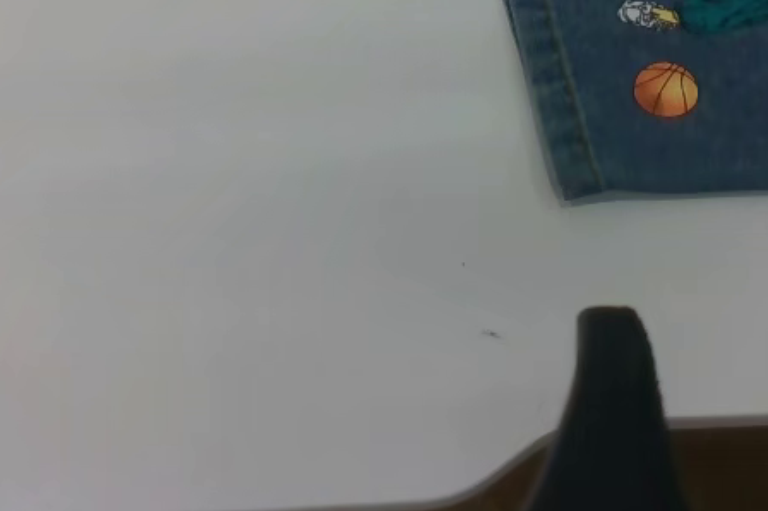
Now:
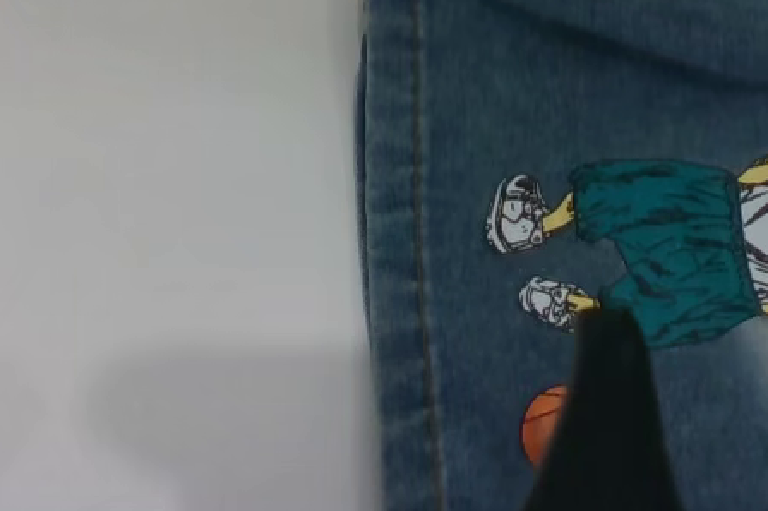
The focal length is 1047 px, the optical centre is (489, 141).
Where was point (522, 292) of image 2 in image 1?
[619, 11]
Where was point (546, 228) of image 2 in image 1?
out of view
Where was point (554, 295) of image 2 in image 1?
[642, 9]
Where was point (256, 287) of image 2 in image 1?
[439, 34]
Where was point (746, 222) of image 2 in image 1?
out of view
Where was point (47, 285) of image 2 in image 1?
[306, 47]
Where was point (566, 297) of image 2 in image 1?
[651, 10]
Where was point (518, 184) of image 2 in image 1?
out of view
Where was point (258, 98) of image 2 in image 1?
out of view
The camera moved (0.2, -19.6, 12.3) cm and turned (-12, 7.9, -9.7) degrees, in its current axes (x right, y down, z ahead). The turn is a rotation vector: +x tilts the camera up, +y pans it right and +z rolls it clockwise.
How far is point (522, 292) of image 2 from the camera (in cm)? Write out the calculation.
In image 1: (619, 11)
Lens distortion: small
With the camera's turn undone = (619, 11) rotated by (12, -7.9, 9.7) degrees = (517, -205)
Disparity in y = -205 − 292 = -497 px
Pixels from centre = -205 − 141 = -346 px
Depth = (focal length × move down − pixels from centre × move ahead) ÷ disparity = (1047 × (-19.6) − (-346) × 12.3) ÷ (-497) = (-20521.2 − (-4255.8)) ÷ (-497) = -16265.4 ÷ (-497) = 32.7 cm
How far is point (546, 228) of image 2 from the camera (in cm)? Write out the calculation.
In image 1: out of view, so can't triangulate
Depth ≈ 33.3 cm
